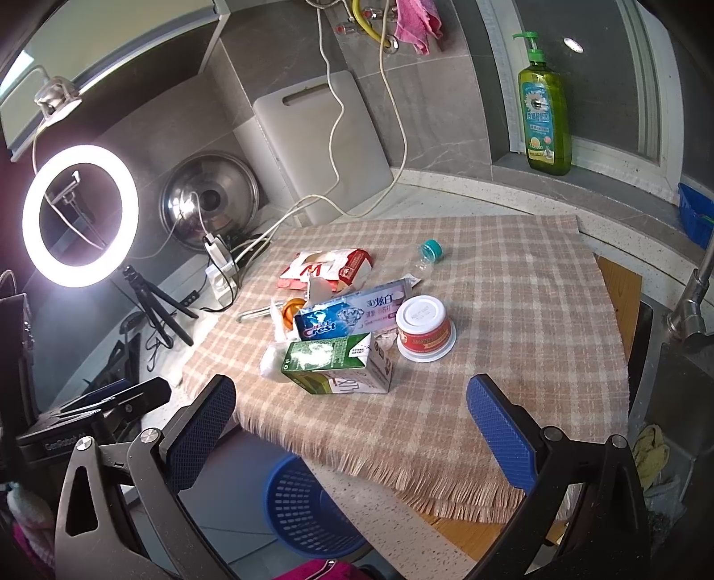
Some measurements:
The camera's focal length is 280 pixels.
**Question:** At which pixel can you see the green-and-white paper carton, and how far away, in cm? Answer skip if you can't see it.
**Answer:** (x=337, y=366), 25.9 cm

**Question:** farther from camera: the spot at (x=383, y=275) or the spot at (x=190, y=261)? Reply in plain English.
**Answer:** The spot at (x=190, y=261) is the more distant one.

**Question:** The spot at (x=554, y=336) vs the spot at (x=518, y=436), which is nearer the lens? Reply in plain English.
**Answer:** The spot at (x=518, y=436) is nearer the lens.

